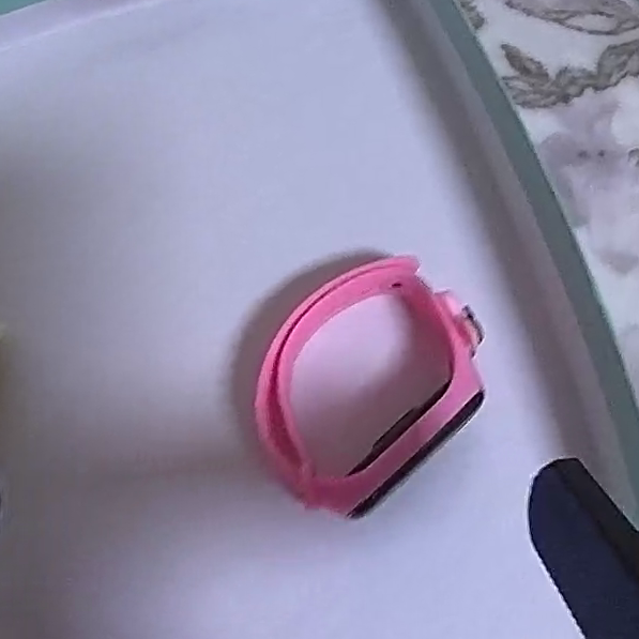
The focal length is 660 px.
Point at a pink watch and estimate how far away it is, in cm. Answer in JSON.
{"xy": [427, 425], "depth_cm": 14.4}
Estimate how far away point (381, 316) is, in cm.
17.5
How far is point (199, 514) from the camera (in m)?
0.16
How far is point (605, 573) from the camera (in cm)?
7.6
